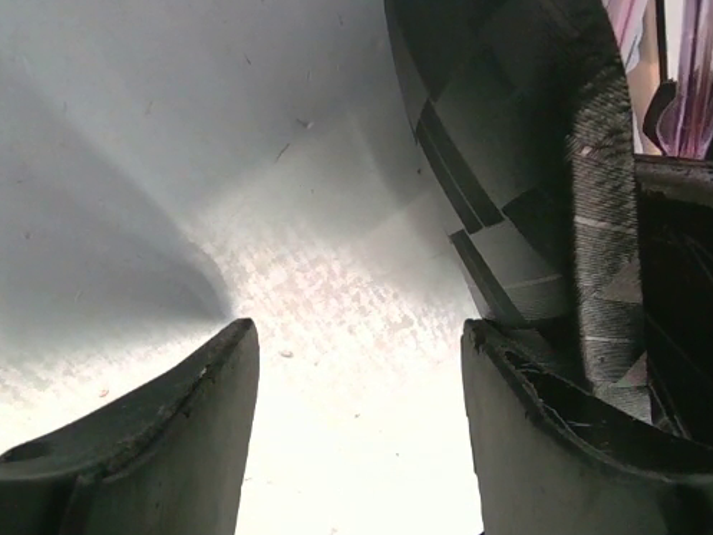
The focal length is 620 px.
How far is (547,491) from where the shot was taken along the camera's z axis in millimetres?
77

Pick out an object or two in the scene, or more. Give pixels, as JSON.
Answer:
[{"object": "raised case lid", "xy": [499, 86]}]

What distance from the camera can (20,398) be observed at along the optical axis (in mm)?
135

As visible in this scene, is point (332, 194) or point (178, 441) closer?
point (178, 441)

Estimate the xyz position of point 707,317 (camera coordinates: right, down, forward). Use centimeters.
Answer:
(6.4, 0.9, 11.0)

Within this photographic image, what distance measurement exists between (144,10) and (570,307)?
90mm

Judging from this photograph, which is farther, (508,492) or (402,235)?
(402,235)

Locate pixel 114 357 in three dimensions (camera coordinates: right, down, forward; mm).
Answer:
(-56, 21, 143)

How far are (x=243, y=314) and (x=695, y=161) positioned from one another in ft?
0.347

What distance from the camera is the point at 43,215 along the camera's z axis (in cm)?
11.9

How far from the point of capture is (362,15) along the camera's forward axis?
0.133 m

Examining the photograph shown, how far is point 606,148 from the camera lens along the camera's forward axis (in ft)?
0.268

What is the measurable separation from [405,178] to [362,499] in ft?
0.413

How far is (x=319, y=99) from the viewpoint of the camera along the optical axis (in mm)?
138

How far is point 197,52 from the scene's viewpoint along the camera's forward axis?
11.9 cm

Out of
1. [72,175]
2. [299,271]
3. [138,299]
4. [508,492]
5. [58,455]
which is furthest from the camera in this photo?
[299,271]

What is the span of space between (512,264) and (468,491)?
189 millimetres

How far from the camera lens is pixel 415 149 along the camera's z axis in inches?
6.26
